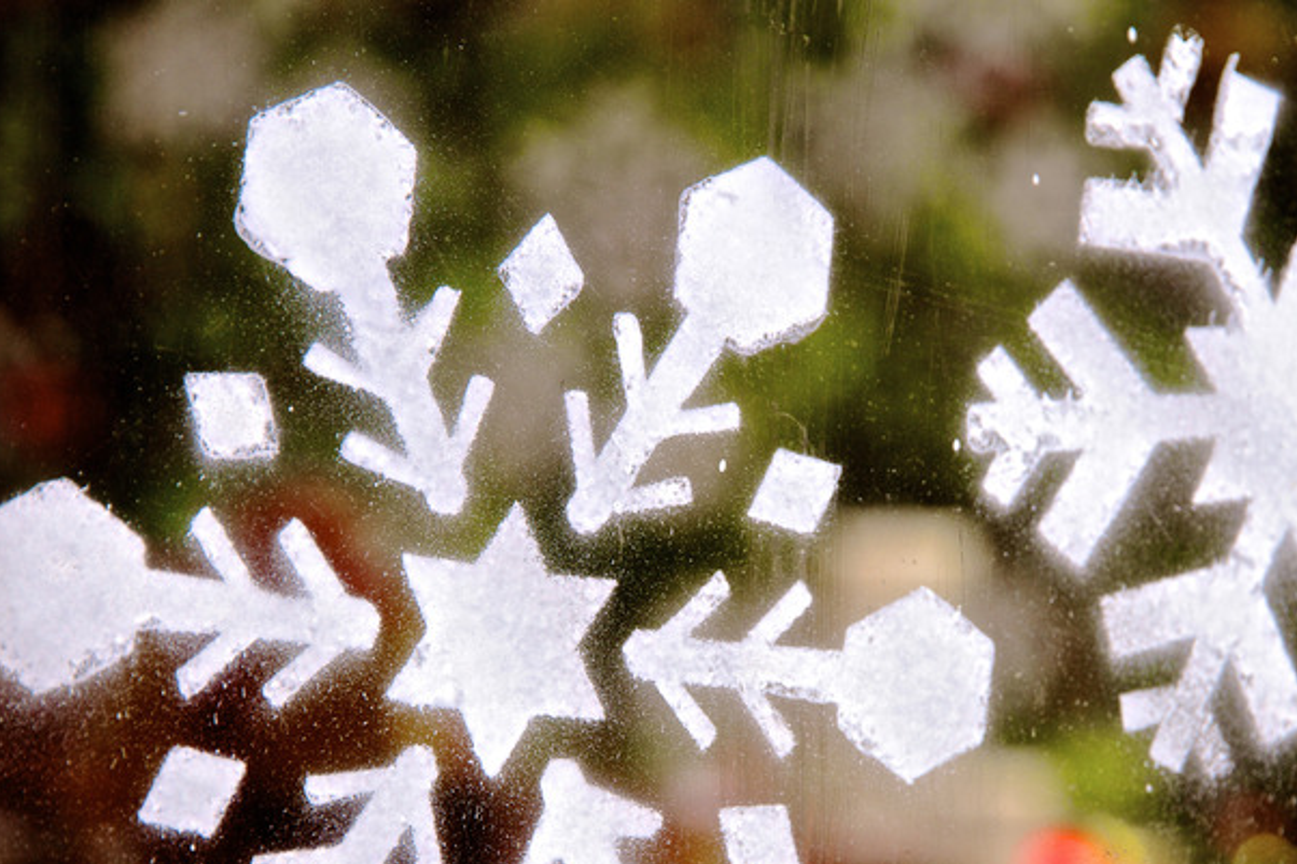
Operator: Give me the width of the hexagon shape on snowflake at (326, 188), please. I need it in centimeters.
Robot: ~3.3 centimetres.
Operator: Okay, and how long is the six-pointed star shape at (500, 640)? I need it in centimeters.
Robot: ~4.7 centimetres.
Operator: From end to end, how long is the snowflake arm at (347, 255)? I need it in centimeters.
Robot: ~7.5 centimetres.
